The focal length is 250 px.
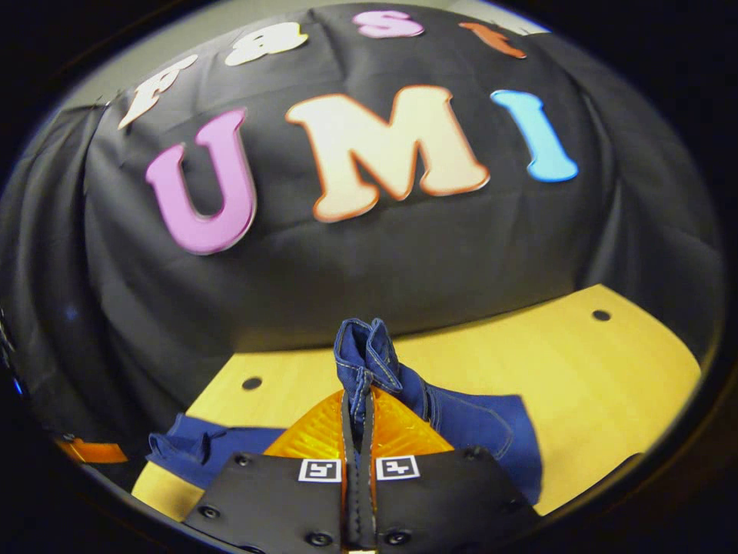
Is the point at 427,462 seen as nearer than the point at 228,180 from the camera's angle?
Yes

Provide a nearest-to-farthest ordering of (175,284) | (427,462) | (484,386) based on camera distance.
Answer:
(427,462) → (484,386) → (175,284)

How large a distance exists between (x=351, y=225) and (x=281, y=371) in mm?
435

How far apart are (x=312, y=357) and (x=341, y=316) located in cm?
15.4

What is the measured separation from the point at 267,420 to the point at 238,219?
47.8 cm

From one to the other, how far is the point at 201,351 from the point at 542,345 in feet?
2.90

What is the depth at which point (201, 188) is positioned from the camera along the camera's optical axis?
433 millimetres

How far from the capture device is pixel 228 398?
1.536ft

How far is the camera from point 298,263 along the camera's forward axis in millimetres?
518

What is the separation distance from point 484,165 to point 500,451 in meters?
0.59

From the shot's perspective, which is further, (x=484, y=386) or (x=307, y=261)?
(x=307, y=261)

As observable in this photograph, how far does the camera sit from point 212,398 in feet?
1.56

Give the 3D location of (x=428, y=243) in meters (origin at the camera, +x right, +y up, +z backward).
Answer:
(0.127, 0.081, -0.516)

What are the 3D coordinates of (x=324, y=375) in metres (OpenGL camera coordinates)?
(-0.098, -0.250, -0.517)

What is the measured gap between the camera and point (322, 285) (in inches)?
21.24

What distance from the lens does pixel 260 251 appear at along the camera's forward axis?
0.50m

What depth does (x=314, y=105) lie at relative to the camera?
40.2cm

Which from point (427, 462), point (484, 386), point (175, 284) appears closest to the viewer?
point (427, 462)

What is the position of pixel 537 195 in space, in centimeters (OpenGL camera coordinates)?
(41.9, 22.9, -48.1)

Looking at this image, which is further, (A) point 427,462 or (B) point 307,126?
(B) point 307,126

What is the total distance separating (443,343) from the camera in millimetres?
534

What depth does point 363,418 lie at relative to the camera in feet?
0.33

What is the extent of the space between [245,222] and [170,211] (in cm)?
21.5
